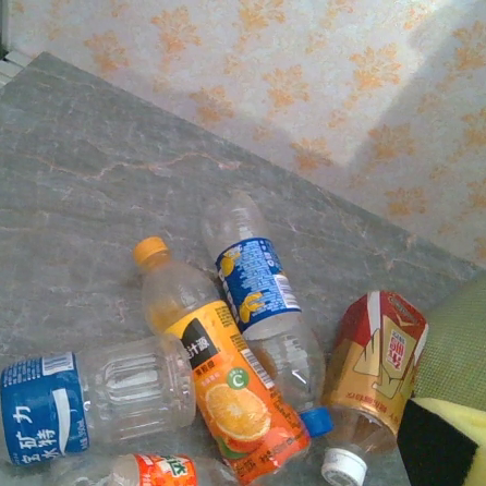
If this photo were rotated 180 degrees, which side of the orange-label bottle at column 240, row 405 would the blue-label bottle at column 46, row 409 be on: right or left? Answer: right
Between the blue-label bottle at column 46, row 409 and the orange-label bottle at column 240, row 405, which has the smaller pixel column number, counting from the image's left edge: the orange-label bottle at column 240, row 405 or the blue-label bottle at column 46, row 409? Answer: the blue-label bottle
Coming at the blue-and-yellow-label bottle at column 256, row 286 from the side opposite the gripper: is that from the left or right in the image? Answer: right
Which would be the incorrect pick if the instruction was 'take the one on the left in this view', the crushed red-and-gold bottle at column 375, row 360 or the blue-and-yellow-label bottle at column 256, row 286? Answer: the crushed red-and-gold bottle
